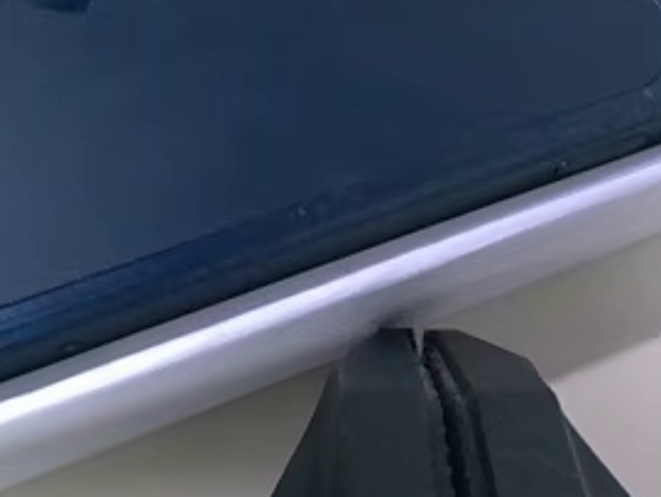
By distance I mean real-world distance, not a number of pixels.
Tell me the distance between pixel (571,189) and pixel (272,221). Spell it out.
thirty millimetres
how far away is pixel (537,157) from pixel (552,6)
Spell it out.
twenty millimetres
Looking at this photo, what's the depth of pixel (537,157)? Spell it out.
ninety-five millimetres
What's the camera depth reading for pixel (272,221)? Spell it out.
eighty-eight millimetres
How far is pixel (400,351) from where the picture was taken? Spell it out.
eighty-one millimetres
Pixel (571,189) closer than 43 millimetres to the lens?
no
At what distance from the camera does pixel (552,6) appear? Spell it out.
one hundred four millimetres
